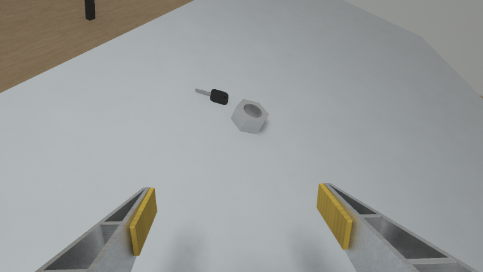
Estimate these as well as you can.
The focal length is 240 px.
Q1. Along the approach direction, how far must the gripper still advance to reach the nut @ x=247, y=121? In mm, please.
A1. Roughly 176 mm ahead of the tips.

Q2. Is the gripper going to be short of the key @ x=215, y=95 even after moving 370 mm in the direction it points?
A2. no

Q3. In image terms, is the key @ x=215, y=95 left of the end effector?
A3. yes

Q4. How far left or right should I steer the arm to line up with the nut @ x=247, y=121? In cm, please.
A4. Roughly 2.3 cm right for the nut @ x=247, y=121.

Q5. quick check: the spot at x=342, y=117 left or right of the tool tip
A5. I'd say right.

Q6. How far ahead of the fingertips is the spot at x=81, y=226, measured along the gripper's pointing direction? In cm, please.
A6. 4.9 cm from the fingertips.

